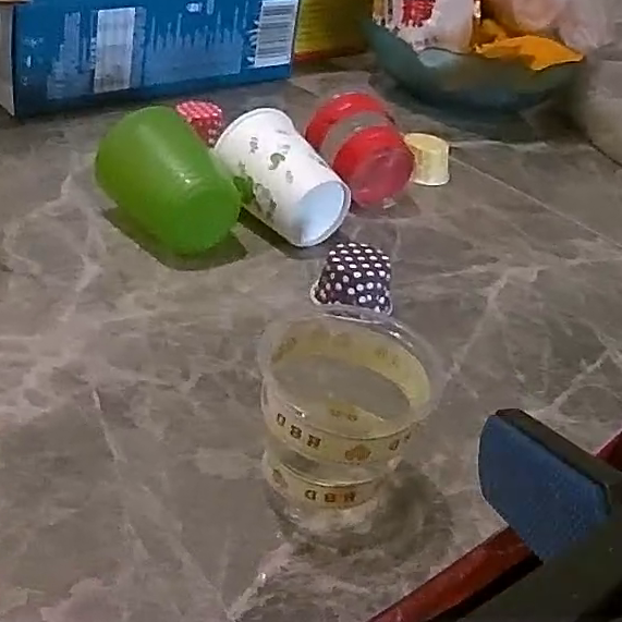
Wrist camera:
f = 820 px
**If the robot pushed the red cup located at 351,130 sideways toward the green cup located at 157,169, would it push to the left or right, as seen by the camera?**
left

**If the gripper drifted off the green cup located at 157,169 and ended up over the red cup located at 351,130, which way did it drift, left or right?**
right

